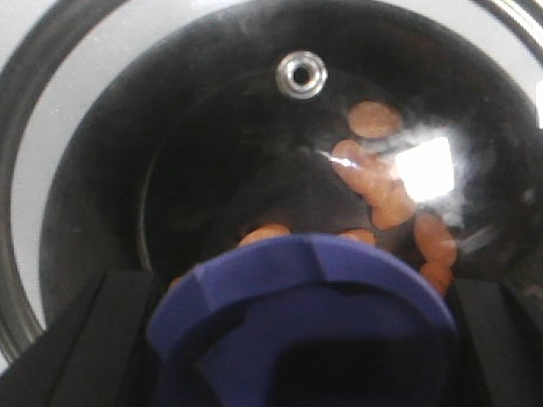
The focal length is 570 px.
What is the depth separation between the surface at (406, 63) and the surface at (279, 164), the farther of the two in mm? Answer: 38 millimetres
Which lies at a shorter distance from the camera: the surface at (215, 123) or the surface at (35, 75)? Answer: the surface at (35, 75)
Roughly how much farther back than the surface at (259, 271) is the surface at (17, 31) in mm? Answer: 167 millimetres
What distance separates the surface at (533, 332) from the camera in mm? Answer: 90 millimetres
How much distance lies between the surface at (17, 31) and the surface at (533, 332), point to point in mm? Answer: 245 millimetres
